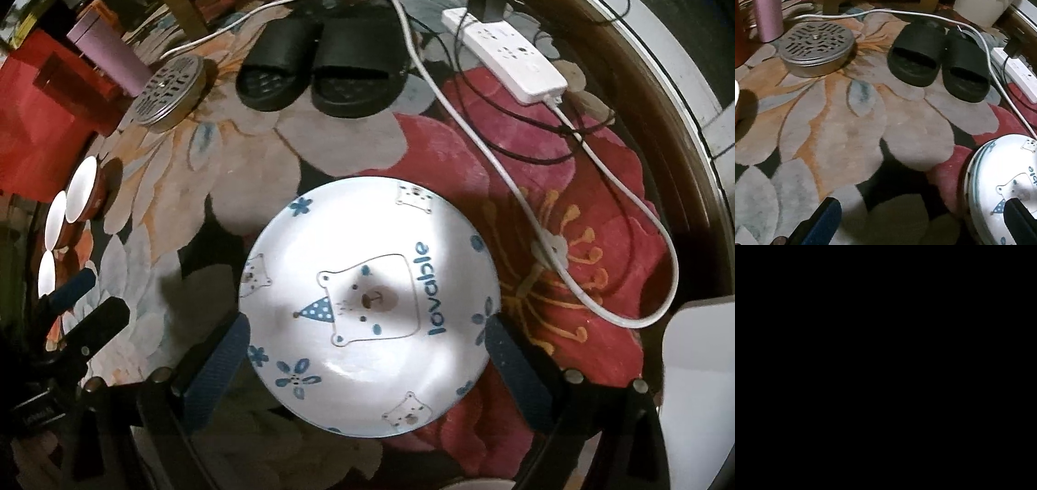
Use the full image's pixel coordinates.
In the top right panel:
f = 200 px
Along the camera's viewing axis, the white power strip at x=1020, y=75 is 15 in out.
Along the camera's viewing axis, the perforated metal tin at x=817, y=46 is 12 in out.
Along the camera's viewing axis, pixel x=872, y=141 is 10 in out.
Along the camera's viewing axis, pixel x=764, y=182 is 8 in out.
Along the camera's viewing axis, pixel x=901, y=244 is 8 in out.
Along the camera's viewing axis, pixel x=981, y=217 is 7 in out.
